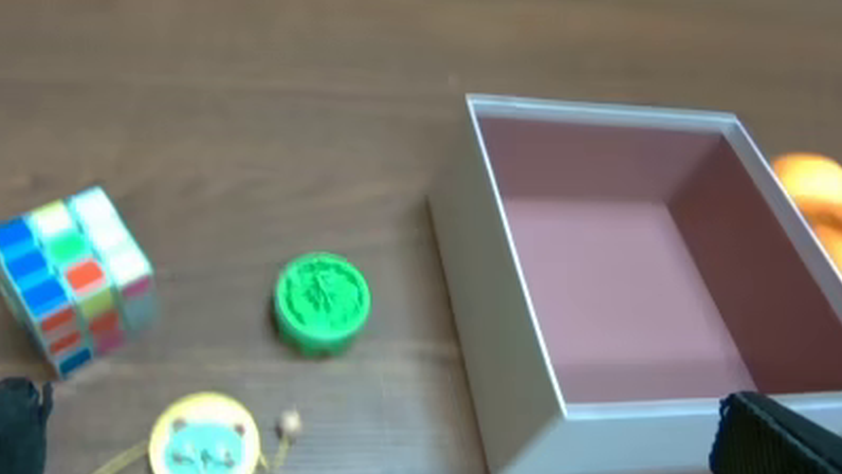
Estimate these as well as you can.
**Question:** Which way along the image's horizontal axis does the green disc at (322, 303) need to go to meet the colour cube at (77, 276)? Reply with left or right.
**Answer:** left

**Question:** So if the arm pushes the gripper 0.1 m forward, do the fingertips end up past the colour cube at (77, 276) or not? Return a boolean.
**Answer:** false

